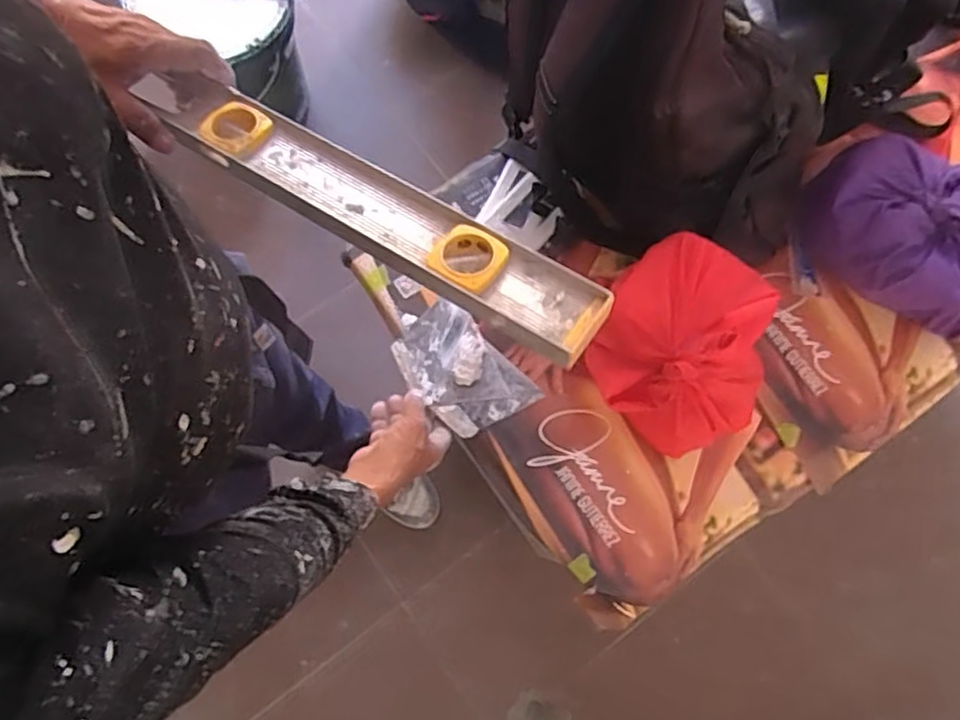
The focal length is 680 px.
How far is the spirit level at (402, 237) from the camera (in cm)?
48.6
